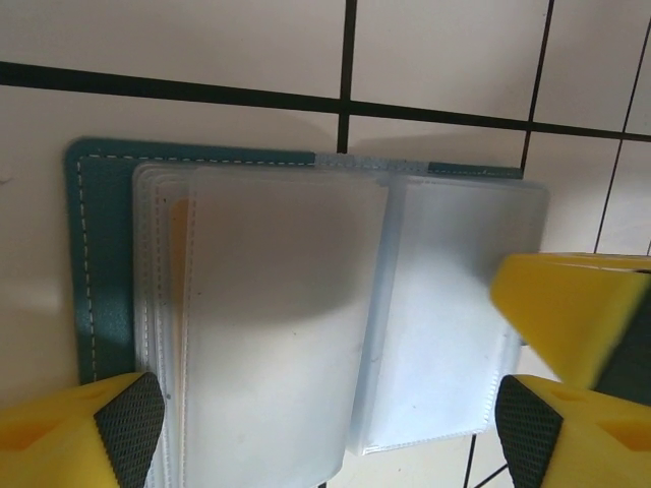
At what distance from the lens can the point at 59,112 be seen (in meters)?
0.077

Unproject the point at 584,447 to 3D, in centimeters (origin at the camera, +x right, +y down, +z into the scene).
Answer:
(4.2, 3.2, 6.4)

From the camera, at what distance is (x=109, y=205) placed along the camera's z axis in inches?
3.38

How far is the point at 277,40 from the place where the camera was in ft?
0.323

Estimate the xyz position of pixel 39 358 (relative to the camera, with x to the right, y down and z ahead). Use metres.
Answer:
(-0.061, 0.024, 0.086)

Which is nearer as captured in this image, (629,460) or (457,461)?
(629,460)

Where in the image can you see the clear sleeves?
(275, 305)

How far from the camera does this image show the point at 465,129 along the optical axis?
0.147 m

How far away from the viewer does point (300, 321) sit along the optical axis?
0.112m

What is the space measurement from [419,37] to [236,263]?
0.089 m

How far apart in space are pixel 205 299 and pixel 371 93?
2.96 inches

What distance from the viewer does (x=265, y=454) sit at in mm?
113

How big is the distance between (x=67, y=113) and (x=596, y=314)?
128 mm

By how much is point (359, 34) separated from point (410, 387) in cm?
11.3

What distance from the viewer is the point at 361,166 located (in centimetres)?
12.4

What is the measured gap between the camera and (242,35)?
93 millimetres

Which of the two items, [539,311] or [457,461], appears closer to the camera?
[539,311]

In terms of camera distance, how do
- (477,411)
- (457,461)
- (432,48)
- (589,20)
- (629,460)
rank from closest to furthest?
1. (629,460)
2. (432,48)
3. (477,411)
4. (589,20)
5. (457,461)
